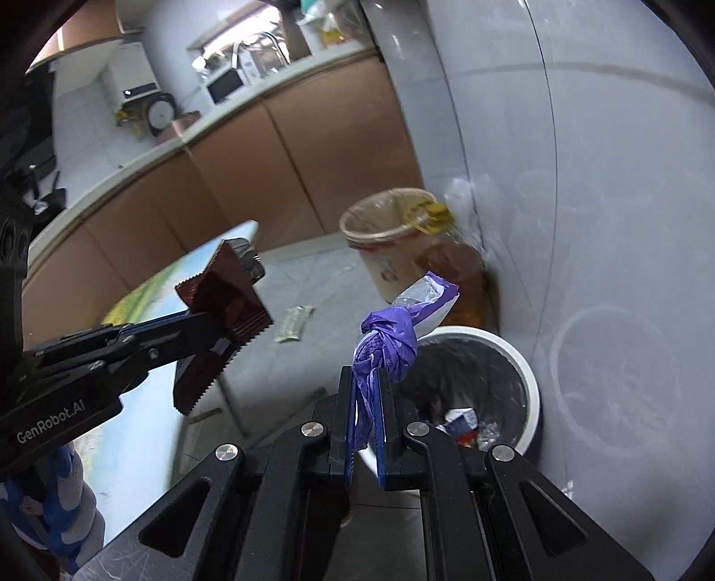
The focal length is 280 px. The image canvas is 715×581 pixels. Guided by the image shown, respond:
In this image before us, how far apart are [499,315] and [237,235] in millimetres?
602

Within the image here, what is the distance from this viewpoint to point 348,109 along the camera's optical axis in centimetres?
76.8

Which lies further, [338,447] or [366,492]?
[366,492]

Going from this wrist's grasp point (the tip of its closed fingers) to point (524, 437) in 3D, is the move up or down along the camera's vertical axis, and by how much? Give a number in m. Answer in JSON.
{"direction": "down", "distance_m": 0.118}

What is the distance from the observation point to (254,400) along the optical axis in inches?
29.97

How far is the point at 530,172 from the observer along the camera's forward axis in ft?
0.764

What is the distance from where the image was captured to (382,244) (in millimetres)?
653

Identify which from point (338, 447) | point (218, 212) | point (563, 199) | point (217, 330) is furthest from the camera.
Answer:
point (218, 212)

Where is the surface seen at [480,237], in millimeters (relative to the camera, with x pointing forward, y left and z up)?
(699, -322, 184)

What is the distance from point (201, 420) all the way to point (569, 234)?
1.032m

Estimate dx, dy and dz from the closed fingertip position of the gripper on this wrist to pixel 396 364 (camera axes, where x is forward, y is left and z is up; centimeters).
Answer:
(0.5, -1.5, 0.7)

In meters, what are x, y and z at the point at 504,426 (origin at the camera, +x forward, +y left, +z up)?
(0.374, -0.227, -0.196)

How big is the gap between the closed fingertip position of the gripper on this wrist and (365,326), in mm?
34

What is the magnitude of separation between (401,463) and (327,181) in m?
1.062

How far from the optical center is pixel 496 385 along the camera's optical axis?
0.389 m

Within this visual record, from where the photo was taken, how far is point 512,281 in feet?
1.426

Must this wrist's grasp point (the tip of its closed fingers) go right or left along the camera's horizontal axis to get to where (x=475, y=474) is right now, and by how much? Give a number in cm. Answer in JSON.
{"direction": "right", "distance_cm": 3.0}

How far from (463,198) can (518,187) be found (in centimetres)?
44.3

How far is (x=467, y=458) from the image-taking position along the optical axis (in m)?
0.069

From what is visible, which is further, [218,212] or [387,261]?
[218,212]

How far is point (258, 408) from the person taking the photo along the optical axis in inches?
29.01

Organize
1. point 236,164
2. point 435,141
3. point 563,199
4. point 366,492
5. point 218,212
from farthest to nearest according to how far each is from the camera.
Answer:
1. point 218,212
2. point 236,164
3. point 435,141
4. point 366,492
5. point 563,199

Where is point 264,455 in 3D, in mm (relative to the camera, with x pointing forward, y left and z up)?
(69, 29, -44)

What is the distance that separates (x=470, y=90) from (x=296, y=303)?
89.9 cm

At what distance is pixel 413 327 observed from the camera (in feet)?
0.504

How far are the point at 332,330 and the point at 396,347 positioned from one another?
747mm

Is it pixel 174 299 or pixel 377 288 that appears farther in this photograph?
pixel 377 288
